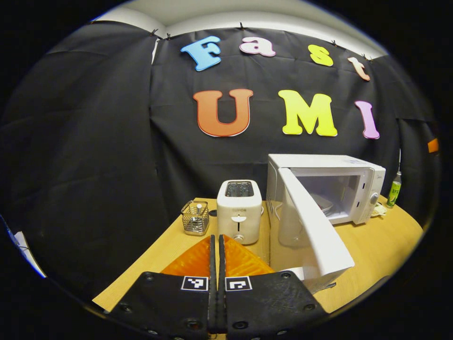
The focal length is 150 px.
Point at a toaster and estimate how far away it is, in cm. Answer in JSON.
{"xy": [239, 211], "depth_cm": 36.0}
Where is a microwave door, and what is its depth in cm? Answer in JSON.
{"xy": [314, 226], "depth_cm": 11.5}
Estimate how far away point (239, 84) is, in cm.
67.0
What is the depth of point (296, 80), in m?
0.62
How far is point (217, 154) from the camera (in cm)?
74.8
